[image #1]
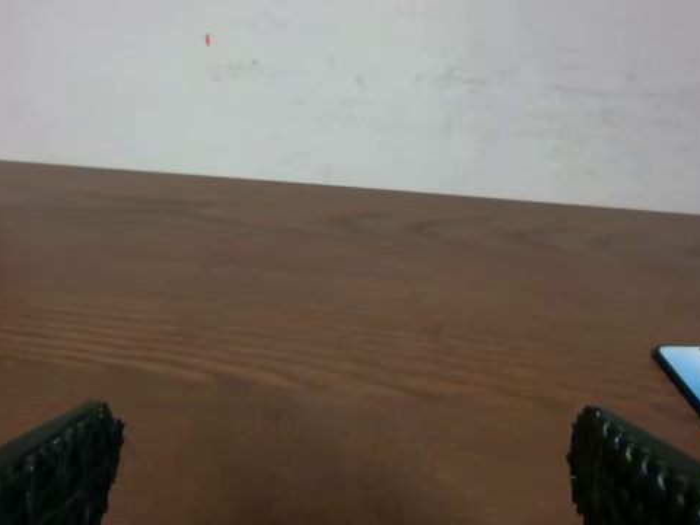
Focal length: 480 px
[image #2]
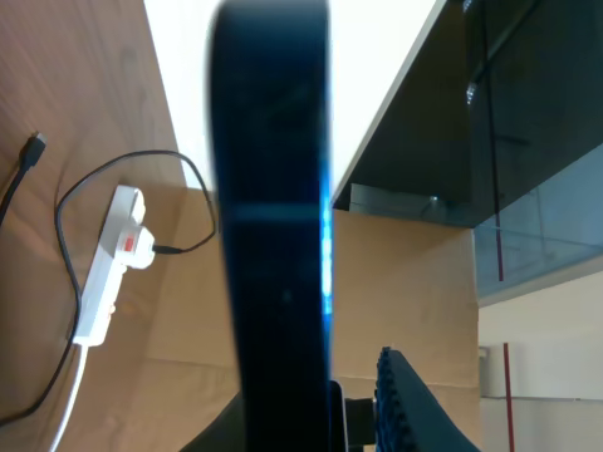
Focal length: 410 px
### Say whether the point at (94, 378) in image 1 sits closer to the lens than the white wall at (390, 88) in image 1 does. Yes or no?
yes

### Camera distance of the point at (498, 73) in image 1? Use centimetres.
approximately 53.5 centimeters

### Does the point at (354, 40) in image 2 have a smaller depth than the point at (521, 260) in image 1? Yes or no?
no

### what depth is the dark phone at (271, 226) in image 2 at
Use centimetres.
approximately 5.5 centimeters

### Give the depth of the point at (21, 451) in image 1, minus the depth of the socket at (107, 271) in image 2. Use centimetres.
-46.0 centimeters

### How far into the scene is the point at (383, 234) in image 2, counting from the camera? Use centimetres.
approximately 103.0 centimeters

